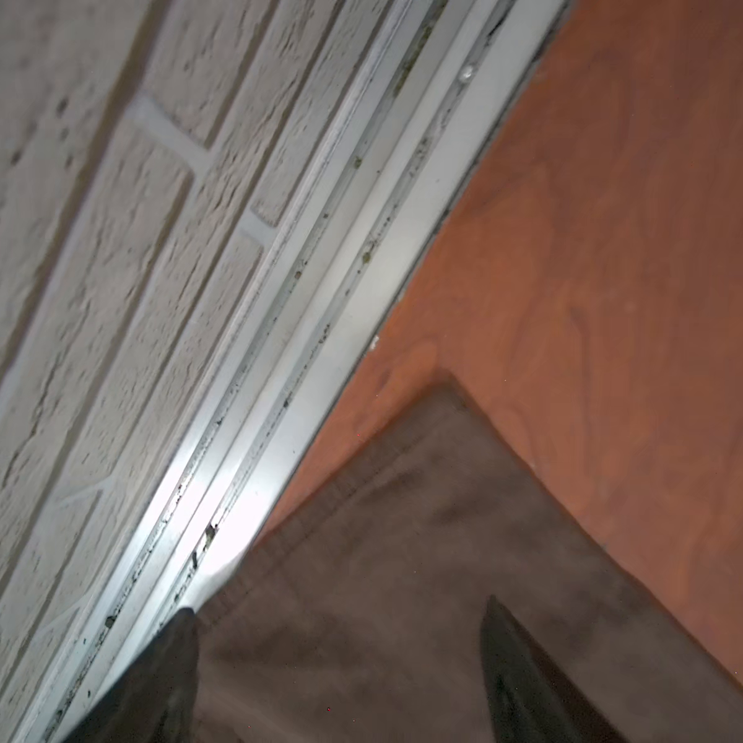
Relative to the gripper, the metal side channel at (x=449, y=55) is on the right.
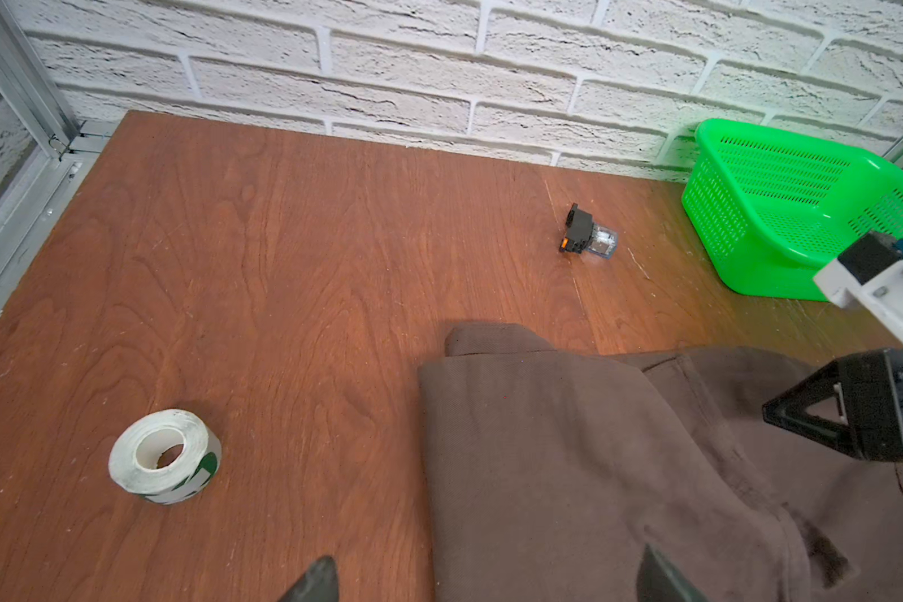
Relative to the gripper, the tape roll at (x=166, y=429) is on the left.
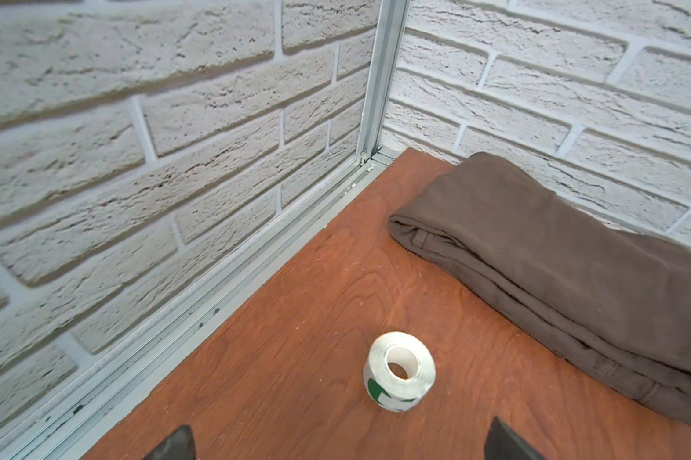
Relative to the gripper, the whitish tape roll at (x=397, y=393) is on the right.
